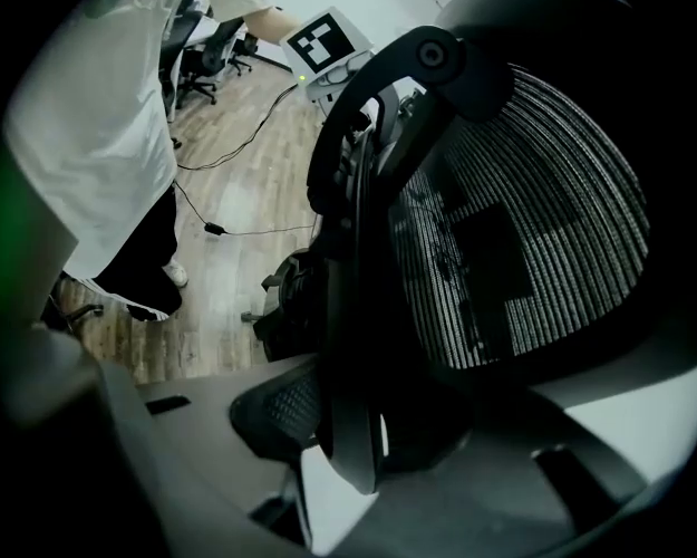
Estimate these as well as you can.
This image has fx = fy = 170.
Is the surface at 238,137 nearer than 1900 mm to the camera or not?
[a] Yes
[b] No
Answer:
[a]
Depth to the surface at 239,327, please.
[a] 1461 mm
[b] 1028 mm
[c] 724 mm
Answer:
[c]
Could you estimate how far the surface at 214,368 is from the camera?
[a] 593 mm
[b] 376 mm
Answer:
[a]
